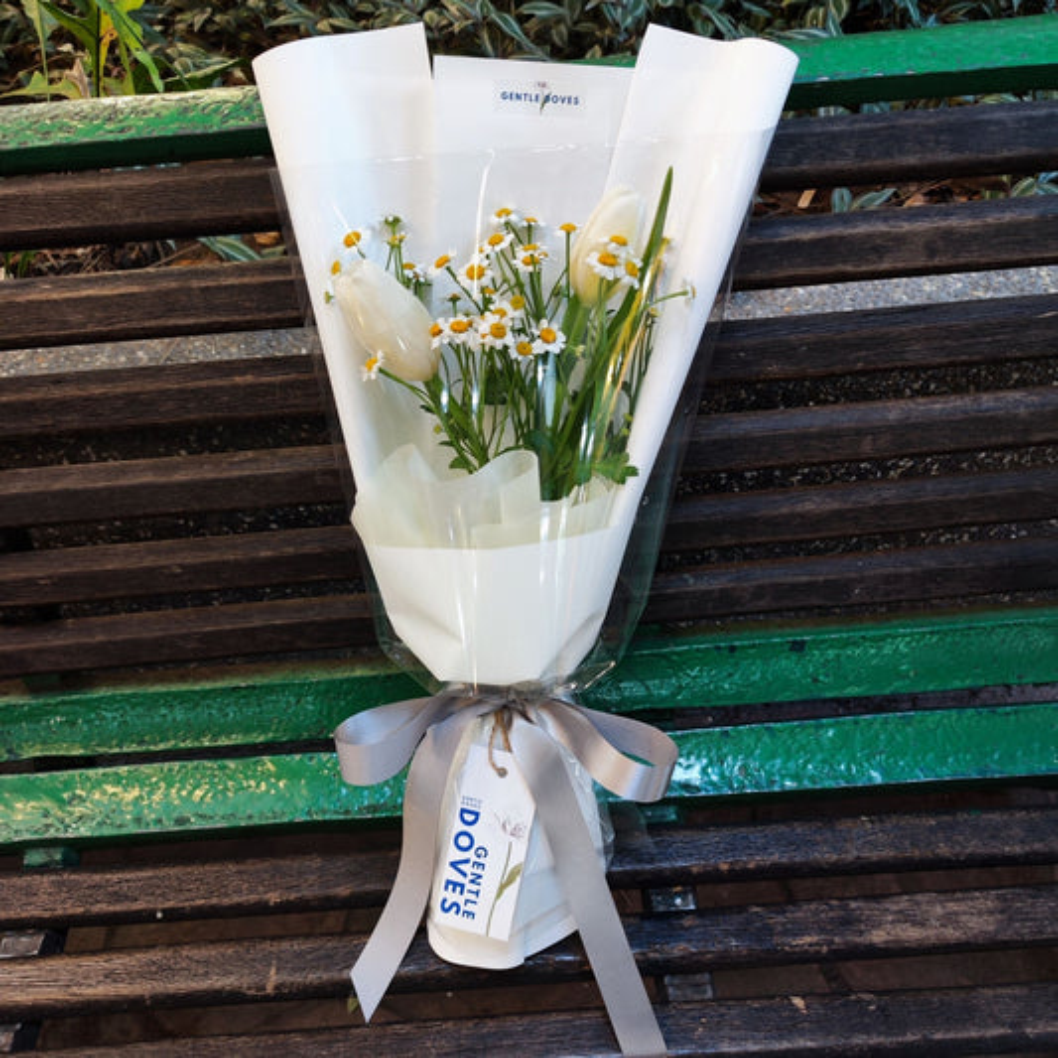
Operator: How far does the white wrapping paper at x=445, y=193 lie from the point of view of this shot?
(A) 81 inches (B) 51 inches (C) 31 inches
Robot: (C)
Operator: How far back from the lens is the flower bundle at x=509, y=439?
(A) 10 inches (B) 31 inches (C) 18 inches (D) 54 inches
Robot: (B)
Operator: Estimate how far from the lens point x=469, y=822 is.
(A) 58 inches (B) 31 inches
Robot: (B)
